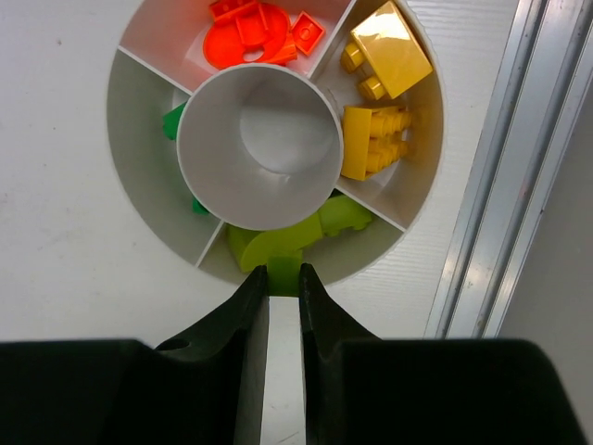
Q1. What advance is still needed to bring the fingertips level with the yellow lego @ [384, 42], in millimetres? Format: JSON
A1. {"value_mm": 65}

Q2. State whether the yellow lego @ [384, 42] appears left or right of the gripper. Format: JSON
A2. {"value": "right"}

